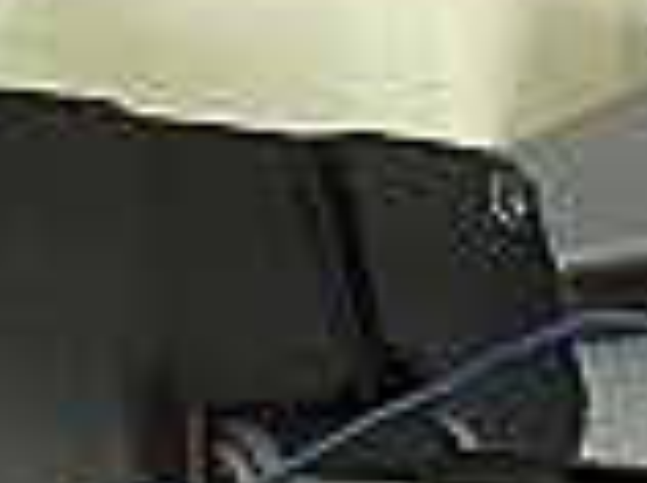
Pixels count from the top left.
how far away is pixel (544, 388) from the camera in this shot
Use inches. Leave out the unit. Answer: 28.0
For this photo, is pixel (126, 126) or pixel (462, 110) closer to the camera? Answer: pixel (126, 126)
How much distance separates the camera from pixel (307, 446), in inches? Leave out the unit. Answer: 17.3
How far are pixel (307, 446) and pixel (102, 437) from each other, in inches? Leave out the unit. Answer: 5.1
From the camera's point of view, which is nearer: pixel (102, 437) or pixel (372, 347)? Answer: pixel (102, 437)
